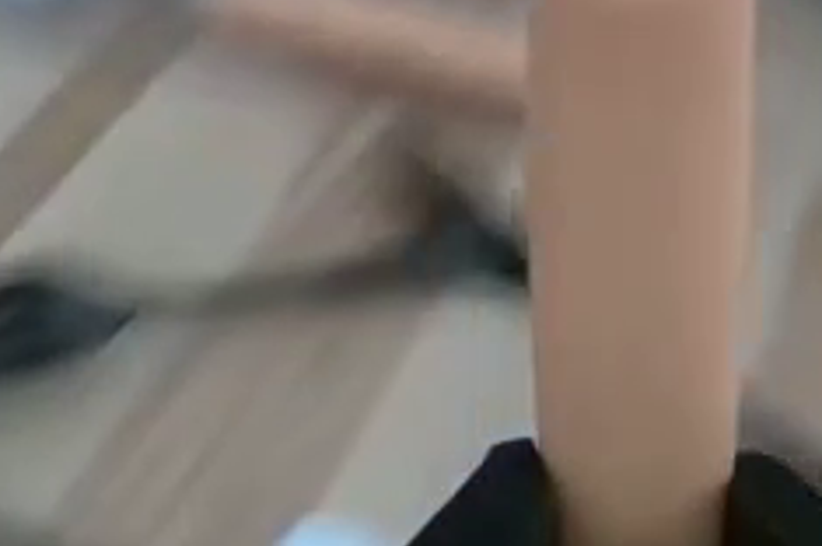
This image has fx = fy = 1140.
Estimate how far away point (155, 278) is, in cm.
26.0
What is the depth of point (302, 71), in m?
0.305
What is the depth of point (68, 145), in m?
0.266
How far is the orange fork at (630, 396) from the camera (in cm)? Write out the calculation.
Physical size: about 1.7 cm
Endpoints: (538, 394), (737, 399)
Size in pixels = sqrt((737 - 538)^2 + (399 - 394)^2) = 199 px
Distance = focal length * physical size / size in pixels = 1140 * 1.7 / 199 = 9.7 cm
